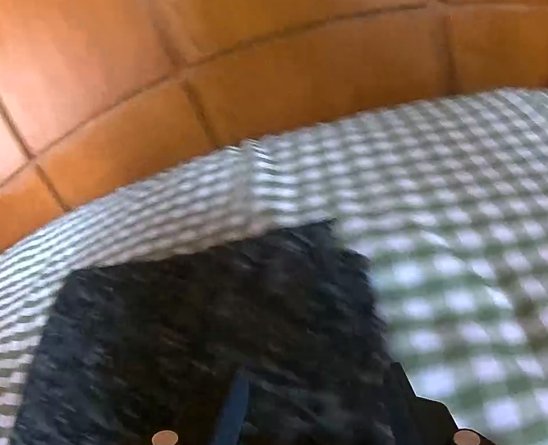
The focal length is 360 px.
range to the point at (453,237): 24.7 centimeters
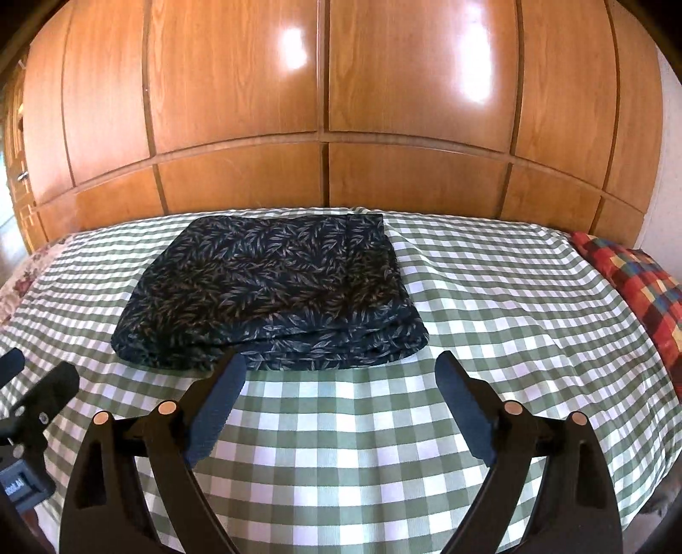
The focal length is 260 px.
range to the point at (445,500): 12.4 centimeters
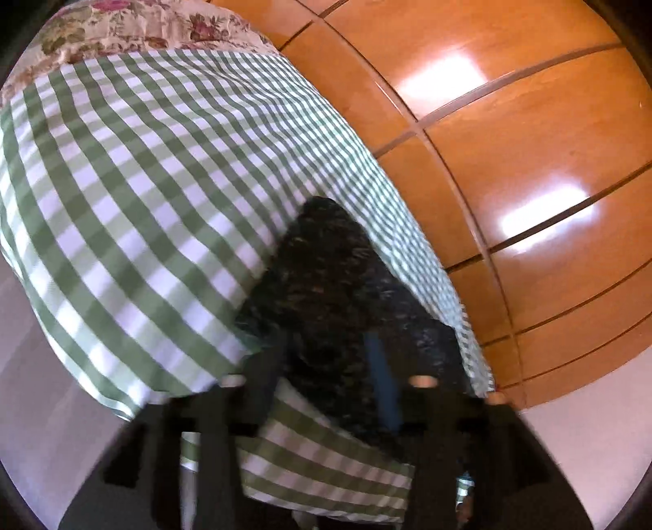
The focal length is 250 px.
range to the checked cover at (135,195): 11.7 centimeters
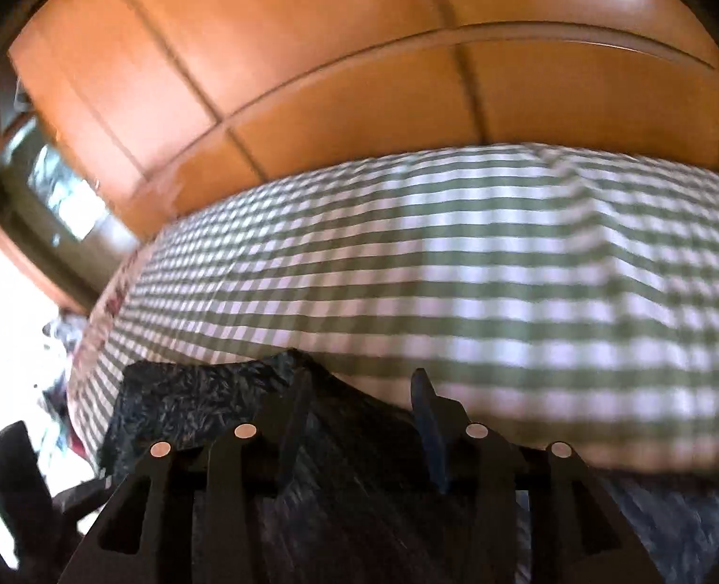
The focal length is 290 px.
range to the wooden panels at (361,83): 32.0 centimeters
